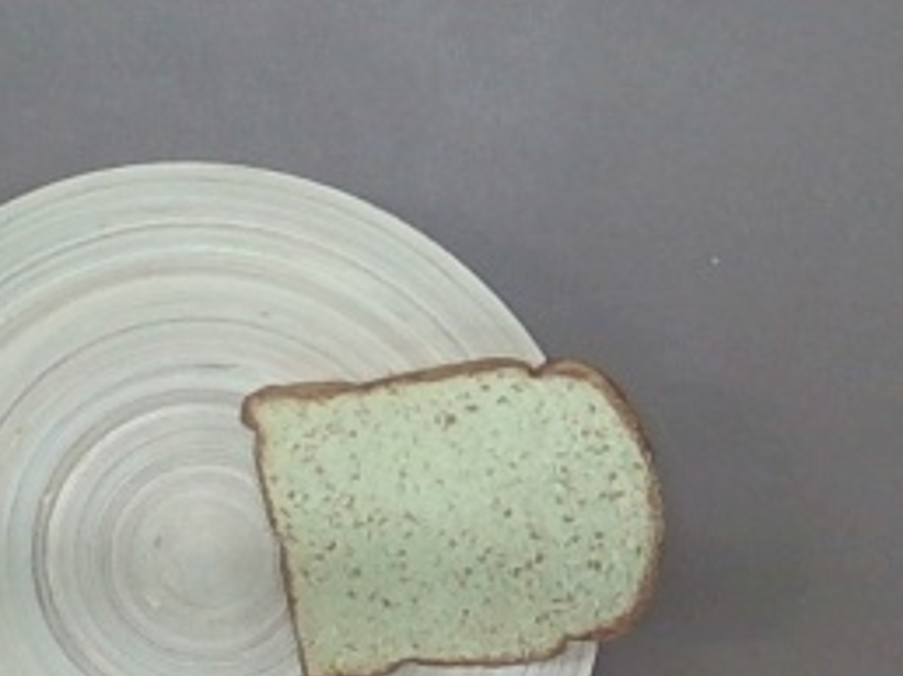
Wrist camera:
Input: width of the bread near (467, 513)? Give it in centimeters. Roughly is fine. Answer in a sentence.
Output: Edge to edge, the bread near (467, 513) spans 14 cm.
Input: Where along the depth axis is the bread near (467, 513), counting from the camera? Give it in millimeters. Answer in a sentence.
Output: The bread near (467, 513) sits 483 mm from the camera.
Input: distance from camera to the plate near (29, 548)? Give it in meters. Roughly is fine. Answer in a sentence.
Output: Measured from the camera, the plate near (29, 548) is 0.52 m away.
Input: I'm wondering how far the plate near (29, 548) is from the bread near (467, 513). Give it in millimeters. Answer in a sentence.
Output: As the crow flies, the bread near (467, 513) to the plate near (29, 548) is 171 mm.
